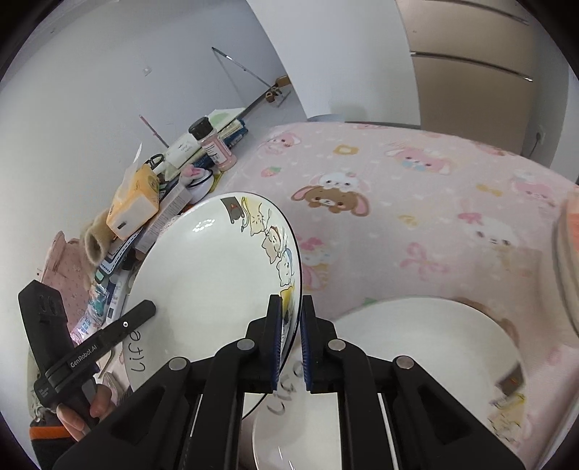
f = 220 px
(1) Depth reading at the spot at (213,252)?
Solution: 19.3 cm.
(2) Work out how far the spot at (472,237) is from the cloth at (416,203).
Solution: 7.0 cm.
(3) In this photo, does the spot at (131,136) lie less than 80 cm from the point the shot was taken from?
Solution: Nope.
